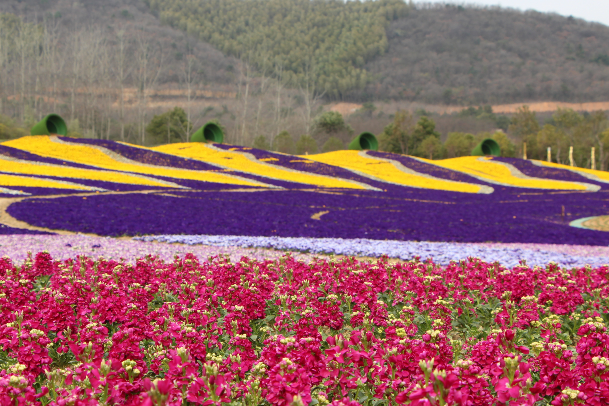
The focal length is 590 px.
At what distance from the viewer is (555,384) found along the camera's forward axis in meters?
3.94

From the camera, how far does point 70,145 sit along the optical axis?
46.1m

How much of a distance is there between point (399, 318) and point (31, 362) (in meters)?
3.68

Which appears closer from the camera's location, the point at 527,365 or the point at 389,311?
the point at 527,365

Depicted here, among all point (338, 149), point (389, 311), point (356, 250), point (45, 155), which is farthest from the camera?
point (338, 149)

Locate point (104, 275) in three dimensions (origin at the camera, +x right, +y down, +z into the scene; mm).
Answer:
(-2713, 989, 7816)

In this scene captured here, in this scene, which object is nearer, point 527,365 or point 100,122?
point 527,365

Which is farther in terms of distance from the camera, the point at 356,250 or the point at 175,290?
the point at 356,250

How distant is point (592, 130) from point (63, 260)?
8012cm

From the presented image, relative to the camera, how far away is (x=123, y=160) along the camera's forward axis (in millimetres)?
44192

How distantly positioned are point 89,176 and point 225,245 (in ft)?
78.5

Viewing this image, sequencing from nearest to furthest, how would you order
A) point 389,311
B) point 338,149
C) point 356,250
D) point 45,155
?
1. point 389,311
2. point 356,250
3. point 45,155
4. point 338,149

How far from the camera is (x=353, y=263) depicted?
9.53 metres

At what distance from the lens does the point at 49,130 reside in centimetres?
4949

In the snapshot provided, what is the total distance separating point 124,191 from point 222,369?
2674 centimetres

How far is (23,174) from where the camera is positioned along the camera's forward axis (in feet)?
115

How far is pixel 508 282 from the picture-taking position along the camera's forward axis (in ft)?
25.0

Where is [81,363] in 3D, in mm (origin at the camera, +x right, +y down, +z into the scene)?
(-1677, 1204, 4291)

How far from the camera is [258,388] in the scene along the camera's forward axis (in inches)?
164

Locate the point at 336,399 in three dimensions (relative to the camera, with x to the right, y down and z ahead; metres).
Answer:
(0.22, 1.36, 4.05)

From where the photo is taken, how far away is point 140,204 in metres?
22.8

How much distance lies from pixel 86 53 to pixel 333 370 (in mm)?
81511

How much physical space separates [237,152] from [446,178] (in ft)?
57.7
